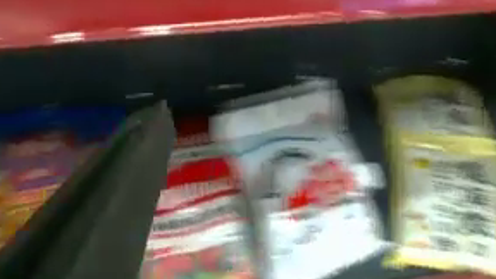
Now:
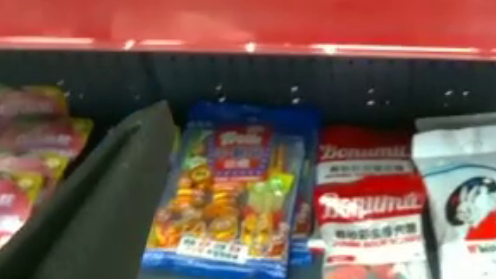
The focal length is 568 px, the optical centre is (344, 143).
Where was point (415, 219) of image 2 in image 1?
[230, 200]
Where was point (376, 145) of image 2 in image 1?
[187, 132]
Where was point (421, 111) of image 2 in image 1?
[225, 90]
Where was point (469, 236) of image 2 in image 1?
[285, 207]
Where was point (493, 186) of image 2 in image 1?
[303, 156]
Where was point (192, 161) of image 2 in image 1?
out of view
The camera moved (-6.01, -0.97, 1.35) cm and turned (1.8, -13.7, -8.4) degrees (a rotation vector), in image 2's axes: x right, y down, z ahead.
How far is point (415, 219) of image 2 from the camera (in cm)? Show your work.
In image 1: (230, 200)
Lens distortion: small
Corrected for the turn = (230, 200) rotated by (-1.8, 13.7, 8.4) degrees = (358, 210)
Disparity in x = 358 - 415 = -57 px
Pixels from centre = 358 - 344 = 14 px
Depth = (focal length × move right - pixels from centre × move ahead) / disparity = (568 × (-6.01) - 14 × 1.35) / (-57) = (-3413.68 - 18.9) / (-57) = -3432.58 / (-57) = 60.2 cm
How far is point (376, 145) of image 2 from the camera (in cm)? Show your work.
In image 1: (187, 132)
Lens distortion: small
Corrected for the turn = (187, 132) rotated by (-1.8, 13.7, 8.4) degrees = (328, 138)
Disparity in x = 328 - 376 = -48 px
Pixels from centre = 328 - 344 = -16 px
Depth = (focal length × move right - pixels from centre × move ahead) / disparity = (568 × (-6.01) - (-16) × 1.35) / (-48) = (-3413.68 - (-21.6)) / (-48) = -3392.08 / (-48) = 70.7 cm
